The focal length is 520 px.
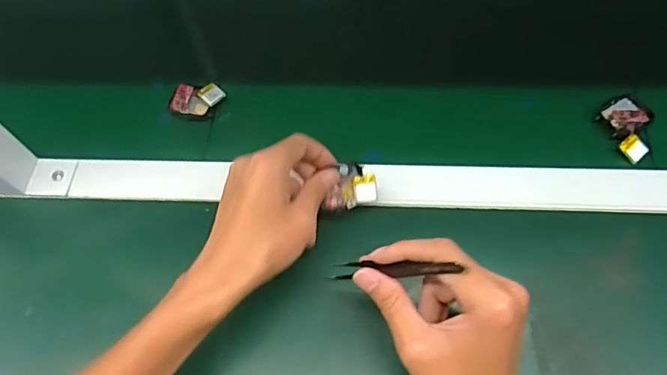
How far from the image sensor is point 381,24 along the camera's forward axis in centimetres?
67.5

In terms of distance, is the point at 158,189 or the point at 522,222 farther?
the point at 158,189

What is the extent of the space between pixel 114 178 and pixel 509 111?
1.277 feet

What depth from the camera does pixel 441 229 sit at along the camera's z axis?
446 mm

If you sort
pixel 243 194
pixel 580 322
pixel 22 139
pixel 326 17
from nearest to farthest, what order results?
pixel 243 194 < pixel 580 322 < pixel 22 139 < pixel 326 17

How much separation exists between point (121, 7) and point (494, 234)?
2.075 ft

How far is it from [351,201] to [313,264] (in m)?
0.06

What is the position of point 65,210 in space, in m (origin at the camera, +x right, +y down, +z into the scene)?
(-0.256, 0.022, 0.494)

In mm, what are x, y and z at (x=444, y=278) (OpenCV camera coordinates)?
(68, 56, 320)

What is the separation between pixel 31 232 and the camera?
0.48m

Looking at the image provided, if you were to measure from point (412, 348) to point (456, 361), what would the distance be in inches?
1.04

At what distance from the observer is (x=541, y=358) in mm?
390

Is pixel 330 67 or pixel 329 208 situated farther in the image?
pixel 330 67

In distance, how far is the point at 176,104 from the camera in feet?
1.68

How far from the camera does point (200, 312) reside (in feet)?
1.08

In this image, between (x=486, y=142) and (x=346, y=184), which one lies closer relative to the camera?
(x=346, y=184)

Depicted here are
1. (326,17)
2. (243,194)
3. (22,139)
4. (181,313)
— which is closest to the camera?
(181,313)

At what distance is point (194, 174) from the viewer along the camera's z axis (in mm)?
507

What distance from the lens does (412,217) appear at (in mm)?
446

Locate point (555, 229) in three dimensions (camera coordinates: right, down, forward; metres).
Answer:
(0.189, 0.035, 0.439)

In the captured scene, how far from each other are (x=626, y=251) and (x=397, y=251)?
0.22 m

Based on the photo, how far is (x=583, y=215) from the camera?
44.0 cm

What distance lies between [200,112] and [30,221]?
0.19 meters
